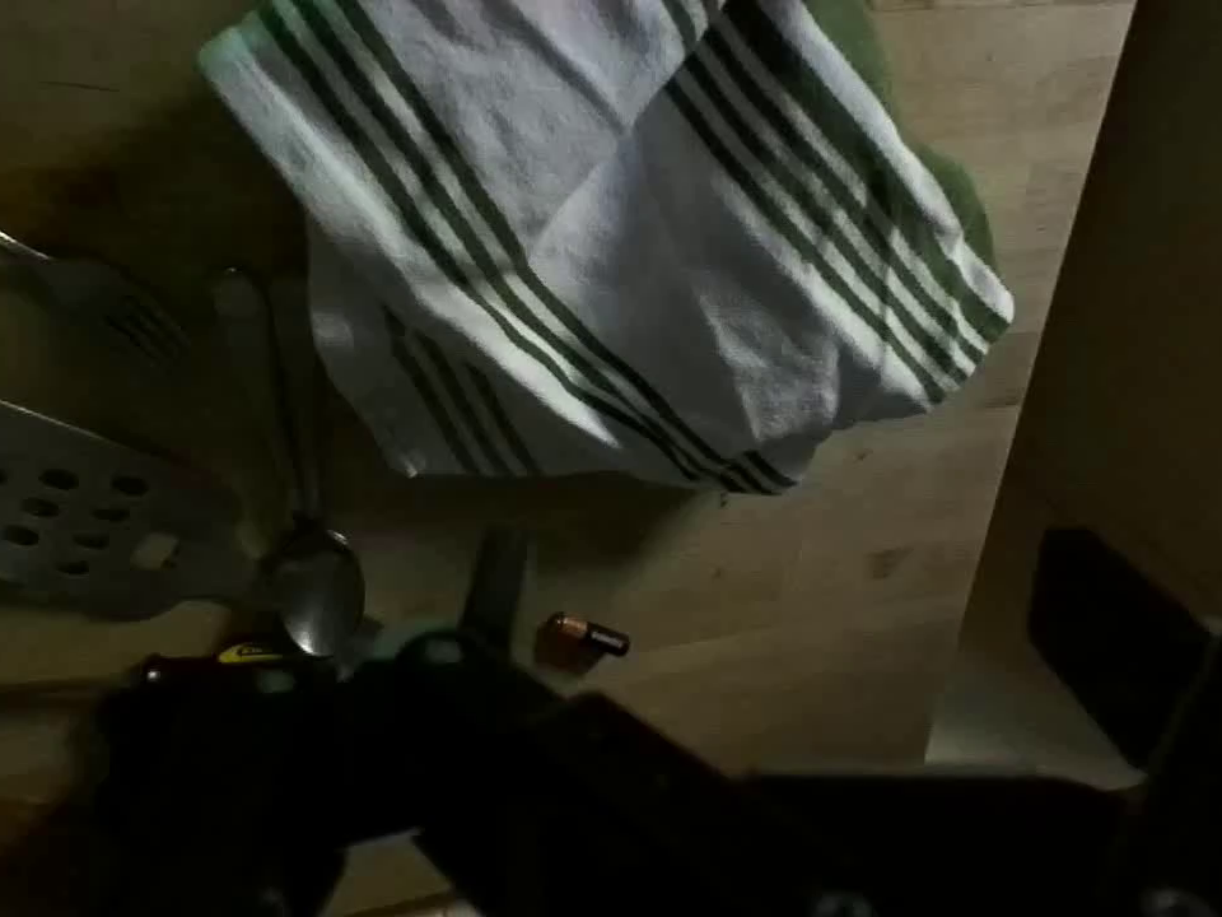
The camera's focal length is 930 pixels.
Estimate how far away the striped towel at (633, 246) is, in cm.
39.0
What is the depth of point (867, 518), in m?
0.558
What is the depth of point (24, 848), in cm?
51.8
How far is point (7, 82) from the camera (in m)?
0.327
